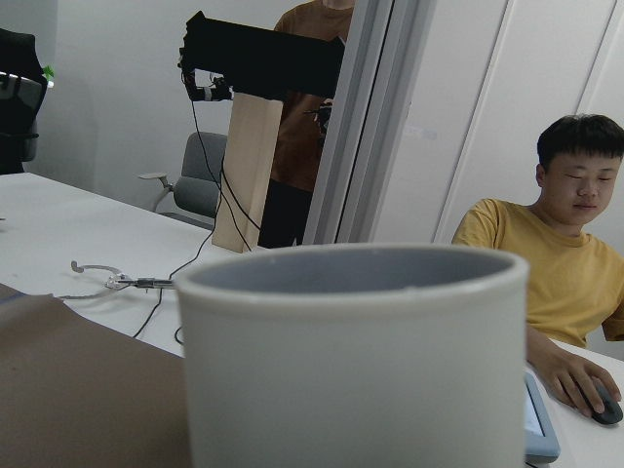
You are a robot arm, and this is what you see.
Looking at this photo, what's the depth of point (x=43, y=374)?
18.2 in
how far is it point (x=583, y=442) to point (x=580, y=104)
68.3 in
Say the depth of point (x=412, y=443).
4.3 in
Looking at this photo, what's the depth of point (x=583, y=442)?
28.1 in
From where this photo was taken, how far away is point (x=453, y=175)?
87.3 in
